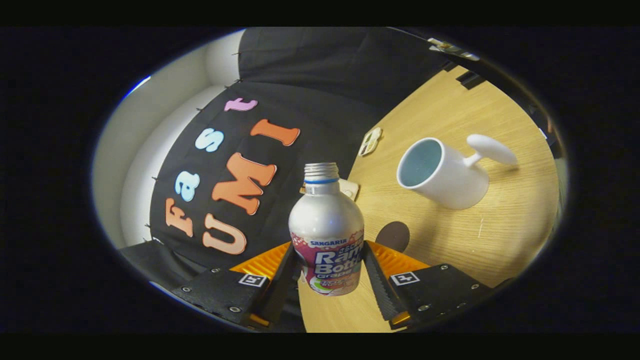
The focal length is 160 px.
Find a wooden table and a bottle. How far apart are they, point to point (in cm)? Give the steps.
Wooden table: pixel (450, 240), depth ≈ 13.7 cm
Bottle: pixel (326, 235), depth ≈ 10.3 cm
Offset in the image plane ≈ 14.8 cm
Depth offset = 13.7 - 10.3 = 3.4 cm
Total distance = sqrt(offset in the image plane^2 + depth offset^2) = sqrt(14.8^2 + 3.4^2) = 15.2 cm
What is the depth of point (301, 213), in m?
0.11
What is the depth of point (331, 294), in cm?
12.0
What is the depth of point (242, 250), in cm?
78.1
